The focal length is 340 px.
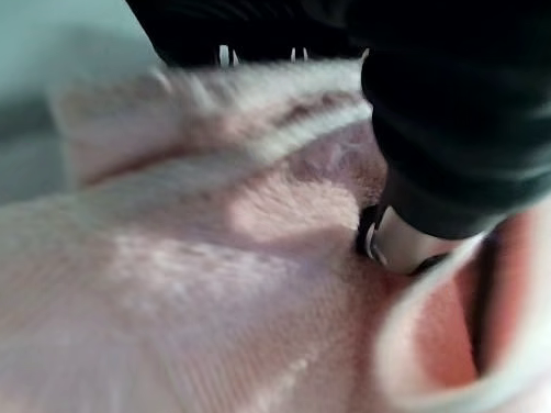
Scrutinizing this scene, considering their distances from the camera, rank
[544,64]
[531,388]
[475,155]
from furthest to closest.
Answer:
[531,388] → [475,155] → [544,64]

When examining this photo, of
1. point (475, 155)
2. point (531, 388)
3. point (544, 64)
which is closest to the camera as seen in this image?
point (544, 64)

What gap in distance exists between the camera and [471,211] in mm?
68

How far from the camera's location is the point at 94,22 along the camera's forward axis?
0.166m

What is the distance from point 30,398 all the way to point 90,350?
0.87 inches

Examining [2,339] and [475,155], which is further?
[2,339]

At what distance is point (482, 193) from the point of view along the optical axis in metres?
0.066

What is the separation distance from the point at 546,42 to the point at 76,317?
0.146m

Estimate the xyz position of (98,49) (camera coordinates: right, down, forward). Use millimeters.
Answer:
(-78, -70, 165)

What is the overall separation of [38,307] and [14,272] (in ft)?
0.047

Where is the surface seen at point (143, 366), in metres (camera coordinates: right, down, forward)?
(-0.045, 0.055, 0.122)

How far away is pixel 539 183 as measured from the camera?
0.200 ft

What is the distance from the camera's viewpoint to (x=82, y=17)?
0.165m

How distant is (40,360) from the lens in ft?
0.405

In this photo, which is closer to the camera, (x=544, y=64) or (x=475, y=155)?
(x=544, y=64)

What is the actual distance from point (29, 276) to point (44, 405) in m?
0.043

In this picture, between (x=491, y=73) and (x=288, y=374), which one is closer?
(x=491, y=73)

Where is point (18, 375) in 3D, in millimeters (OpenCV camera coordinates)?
(-84, 56, 122)

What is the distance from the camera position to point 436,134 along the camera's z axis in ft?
0.223

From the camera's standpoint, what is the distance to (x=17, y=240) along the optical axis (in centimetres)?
13.1

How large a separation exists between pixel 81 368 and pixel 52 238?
0.046 metres

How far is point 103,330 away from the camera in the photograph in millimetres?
125

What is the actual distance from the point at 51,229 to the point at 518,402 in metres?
0.173
